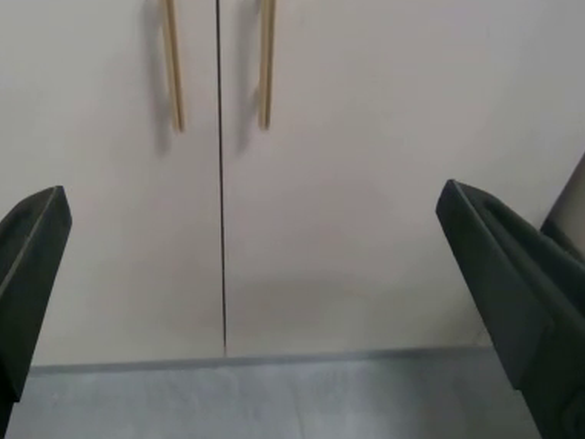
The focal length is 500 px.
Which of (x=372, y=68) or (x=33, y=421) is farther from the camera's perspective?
(x=33, y=421)

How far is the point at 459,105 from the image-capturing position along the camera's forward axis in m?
0.517

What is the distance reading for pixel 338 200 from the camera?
0.581 m

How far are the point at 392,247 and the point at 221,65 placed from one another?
331mm

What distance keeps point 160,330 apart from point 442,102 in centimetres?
47.1

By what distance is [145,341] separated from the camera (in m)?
0.713

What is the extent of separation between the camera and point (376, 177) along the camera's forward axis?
565 millimetres

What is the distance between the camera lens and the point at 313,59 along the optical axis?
45.1 centimetres

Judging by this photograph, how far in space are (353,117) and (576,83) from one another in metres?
0.217

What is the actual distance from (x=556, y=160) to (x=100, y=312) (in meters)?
0.582

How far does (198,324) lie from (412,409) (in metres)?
0.406

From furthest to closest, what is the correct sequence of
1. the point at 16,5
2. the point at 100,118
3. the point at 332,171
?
the point at 332,171
the point at 100,118
the point at 16,5

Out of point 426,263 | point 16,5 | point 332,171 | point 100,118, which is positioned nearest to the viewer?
point 16,5

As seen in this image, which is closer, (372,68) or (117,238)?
(372,68)

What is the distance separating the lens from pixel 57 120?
44.0 centimetres

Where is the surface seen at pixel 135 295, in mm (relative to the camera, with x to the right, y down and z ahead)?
(-205, 100, 636)

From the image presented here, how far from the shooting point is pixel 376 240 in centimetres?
63.8

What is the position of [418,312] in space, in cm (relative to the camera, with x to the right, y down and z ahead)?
(18.0, 13.5, 76.3)

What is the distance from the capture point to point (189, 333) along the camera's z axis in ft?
2.357

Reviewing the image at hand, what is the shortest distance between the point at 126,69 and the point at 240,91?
104 mm

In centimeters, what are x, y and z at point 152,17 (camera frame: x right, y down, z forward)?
(-11.3, -16.4, 39.3)

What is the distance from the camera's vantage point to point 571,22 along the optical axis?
47.6 centimetres
